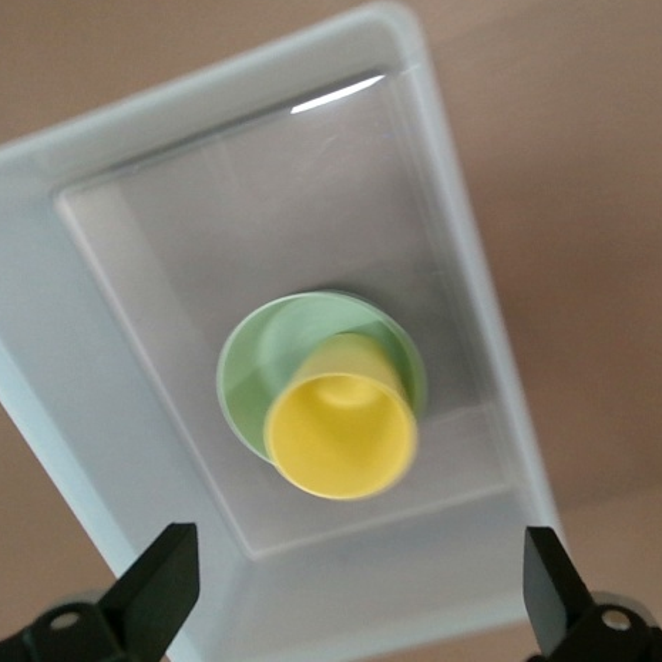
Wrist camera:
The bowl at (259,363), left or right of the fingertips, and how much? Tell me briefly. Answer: Should be 8.1 cm left.
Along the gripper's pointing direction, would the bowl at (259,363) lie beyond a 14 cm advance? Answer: Yes
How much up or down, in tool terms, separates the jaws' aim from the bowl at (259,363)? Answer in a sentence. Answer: I'd say 2.0 cm up.
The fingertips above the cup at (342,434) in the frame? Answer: No.
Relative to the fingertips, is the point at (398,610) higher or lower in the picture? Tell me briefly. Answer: In the picture, the point at (398,610) appears lower than the fingertips.
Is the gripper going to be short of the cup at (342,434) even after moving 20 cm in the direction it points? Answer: No
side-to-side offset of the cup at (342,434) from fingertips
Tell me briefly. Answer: Probably 2.3 cm left.
